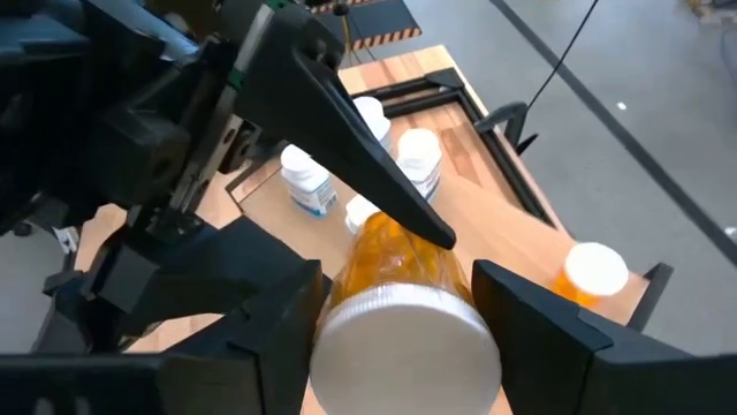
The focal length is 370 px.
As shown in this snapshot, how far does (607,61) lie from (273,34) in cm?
242.5

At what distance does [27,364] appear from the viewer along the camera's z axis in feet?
0.11

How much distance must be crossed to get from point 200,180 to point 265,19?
0.170ft

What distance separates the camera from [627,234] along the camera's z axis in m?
1.43

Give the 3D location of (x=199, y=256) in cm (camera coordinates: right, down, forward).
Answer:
(-5.1, 1.4, 11.4)

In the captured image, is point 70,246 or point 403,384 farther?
point 70,246

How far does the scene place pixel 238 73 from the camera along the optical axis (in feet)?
0.33

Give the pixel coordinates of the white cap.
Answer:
[403,336]

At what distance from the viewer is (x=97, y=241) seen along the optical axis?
62.4 cm

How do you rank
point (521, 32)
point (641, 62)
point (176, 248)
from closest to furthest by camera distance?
point (176, 248)
point (641, 62)
point (521, 32)

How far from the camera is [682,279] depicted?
4.329ft

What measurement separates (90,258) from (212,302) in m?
0.63

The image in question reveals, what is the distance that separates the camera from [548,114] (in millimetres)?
1816

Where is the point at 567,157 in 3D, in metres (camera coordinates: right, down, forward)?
(0.904, -0.233, 1.664)

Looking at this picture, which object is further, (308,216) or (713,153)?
(713,153)

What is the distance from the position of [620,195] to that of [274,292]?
1803 millimetres

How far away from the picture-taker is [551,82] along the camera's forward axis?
6.372ft

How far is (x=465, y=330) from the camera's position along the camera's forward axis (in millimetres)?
78
